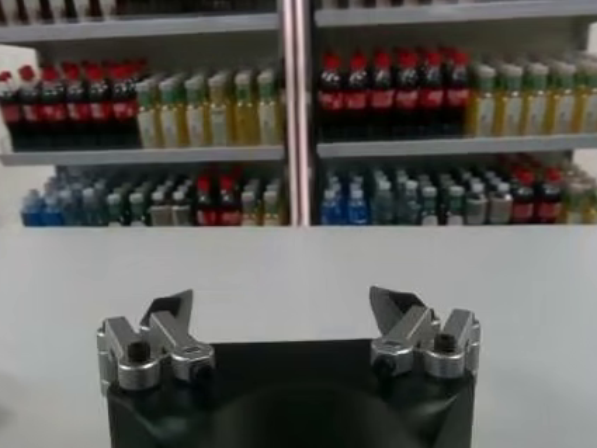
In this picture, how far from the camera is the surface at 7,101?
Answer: About 1.350 metres.
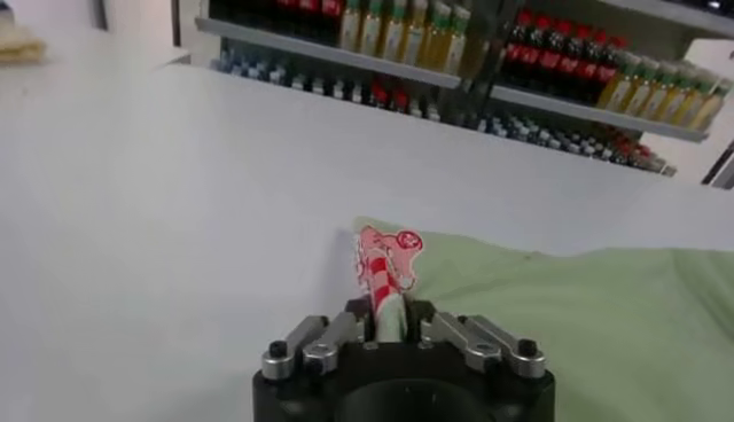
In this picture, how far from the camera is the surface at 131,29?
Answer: About 1.737 metres.
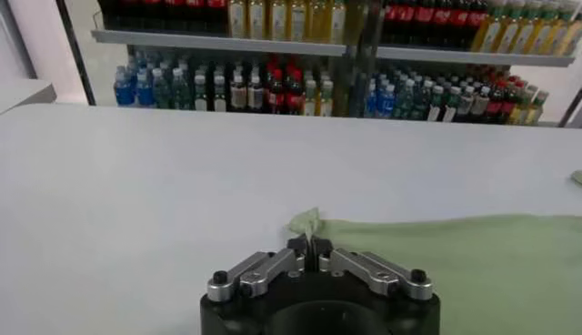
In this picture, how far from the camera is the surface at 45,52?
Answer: About 1.564 metres.
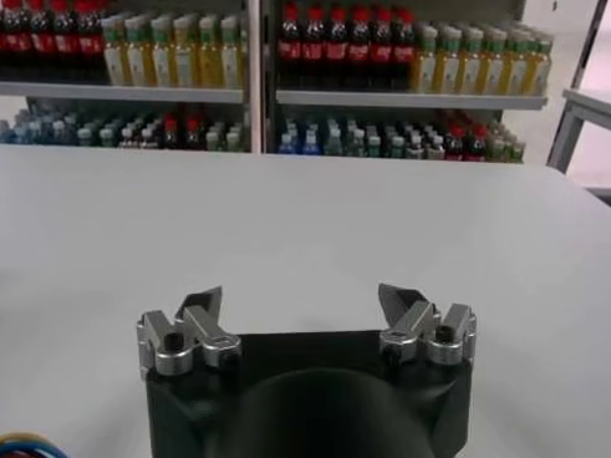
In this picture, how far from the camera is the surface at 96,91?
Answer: About 1.278 metres.
